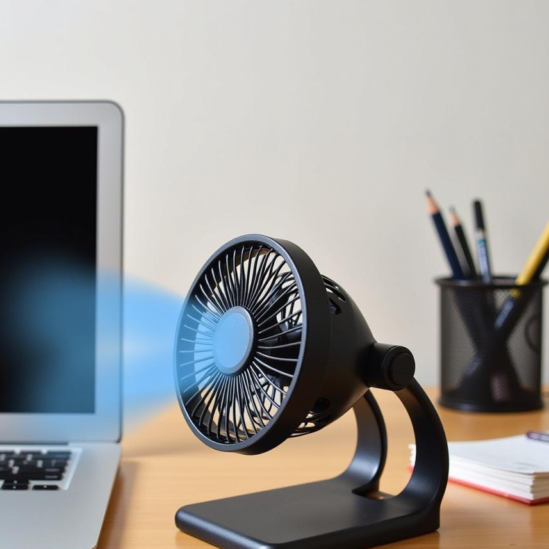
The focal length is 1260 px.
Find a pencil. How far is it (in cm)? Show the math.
Location: (444, 237)
Edge pixels: (426, 189), (460, 279)
Size in the image = sqrt((460 - 426)^2 + (279 - 189)^2) = 96 px
Real size ≈ 7.9 cm
Depth = focal length * real size / size in the image = 1260 * 7.9 / 96 = 103.7 cm
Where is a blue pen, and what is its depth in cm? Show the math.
Location: (482, 243)
Edge pixels: (476, 200), (487, 282)
Size in the image = sqrt((487 - 476)^2 + (282 - 200)^2) = 83 px
Real size ≈ 6.9 cm
Depth = focal length * real size / size in the image = 1260 * 6.9 / 83 = 104.7 cm
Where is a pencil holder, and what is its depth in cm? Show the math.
Location: (491, 344)
Edge pixels: (488, 282), (492, 411)
Size in the image = sqrt((492 - 488)^2 + (411 - 282)^2) = 129 px
Real size ≈ 10.2 cm
Depth = focal length * real size / size in the image = 1260 * 10.2 / 129 = 99.6 cm
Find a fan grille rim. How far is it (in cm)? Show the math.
Location: (308, 346)
Edge pixels: (262, 451), (290, 244)
Size in the image = sqrt((290 - 262)^2 + (451 - 244)^2) = 209 px
Real size ≈ 10.6 cm
Depth = focal length * real size / size in the image = 1260 * 10.6 / 209 = 63.9 cm
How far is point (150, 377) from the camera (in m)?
1.118
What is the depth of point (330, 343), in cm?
65.3
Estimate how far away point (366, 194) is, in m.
1.107
